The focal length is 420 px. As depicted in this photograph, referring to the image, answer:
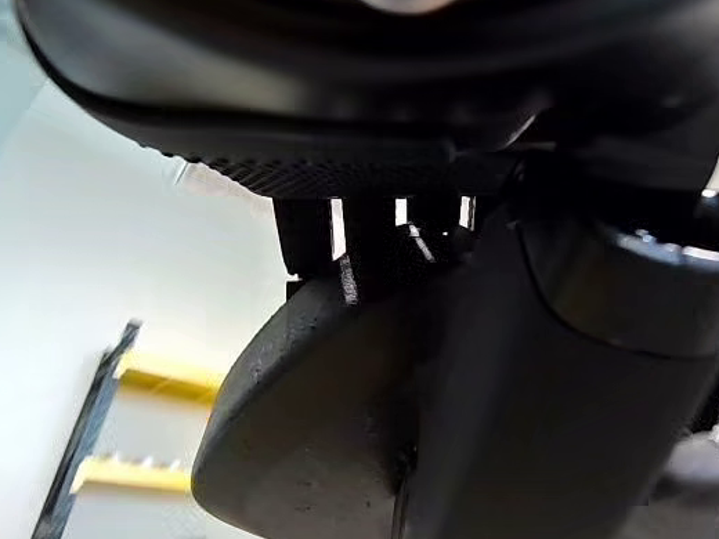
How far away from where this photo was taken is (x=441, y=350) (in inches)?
3.71

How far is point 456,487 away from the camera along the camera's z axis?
0.09 m

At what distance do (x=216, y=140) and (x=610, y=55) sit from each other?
0.06 m

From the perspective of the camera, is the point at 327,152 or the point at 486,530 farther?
the point at 486,530

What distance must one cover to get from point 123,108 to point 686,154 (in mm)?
84

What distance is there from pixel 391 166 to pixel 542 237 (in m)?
0.03

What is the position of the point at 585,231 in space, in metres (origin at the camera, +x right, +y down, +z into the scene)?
(0.036, -0.006, 0.063)

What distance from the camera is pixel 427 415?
0.337 ft

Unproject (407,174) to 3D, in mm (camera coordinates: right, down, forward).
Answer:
(8, -17, 75)

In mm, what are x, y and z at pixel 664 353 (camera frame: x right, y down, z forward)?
(52, 14, 67)

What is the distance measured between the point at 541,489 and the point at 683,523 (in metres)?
0.14

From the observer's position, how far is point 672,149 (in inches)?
2.38

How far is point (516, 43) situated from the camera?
0.05 metres

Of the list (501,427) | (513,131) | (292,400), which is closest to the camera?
(513,131)

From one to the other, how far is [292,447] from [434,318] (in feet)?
0.22

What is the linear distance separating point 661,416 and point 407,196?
6.4 cm

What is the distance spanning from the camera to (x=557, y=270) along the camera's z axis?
0.217 feet

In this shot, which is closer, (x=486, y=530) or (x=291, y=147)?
(x=291, y=147)

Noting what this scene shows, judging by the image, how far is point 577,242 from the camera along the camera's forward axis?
64 millimetres

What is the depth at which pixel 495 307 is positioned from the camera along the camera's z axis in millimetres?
78

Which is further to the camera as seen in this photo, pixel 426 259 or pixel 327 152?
pixel 426 259

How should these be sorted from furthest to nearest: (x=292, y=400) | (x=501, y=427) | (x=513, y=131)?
(x=292, y=400) > (x=501, y=427) > (x=513, y=131)

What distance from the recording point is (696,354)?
6.6cm
